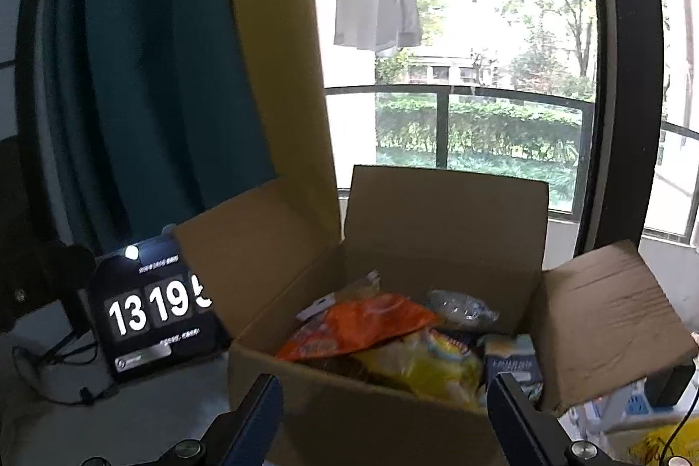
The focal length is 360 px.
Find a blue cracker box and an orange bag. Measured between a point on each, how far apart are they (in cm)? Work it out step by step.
Blue cracker box: at (512, 361), depth ≈ 31.6 cm
Orange bag: at (362, 327), depth ≈ 32.8 cm
Gap across the image ≈ 14.5 cm
Depth gap = 32.8 - 31.6 = 1.2 cm
Total distance = √(gap across the image² + depth gap²) = √(14.5² + 1.2²) = 14.5 cm
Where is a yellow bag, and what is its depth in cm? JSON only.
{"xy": [425, 361], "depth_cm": 29.7}
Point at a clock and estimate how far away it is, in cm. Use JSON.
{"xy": [153, 309], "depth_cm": 40.9}
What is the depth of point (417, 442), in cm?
23.9
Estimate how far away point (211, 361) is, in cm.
44.1
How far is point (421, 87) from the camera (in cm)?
162.6
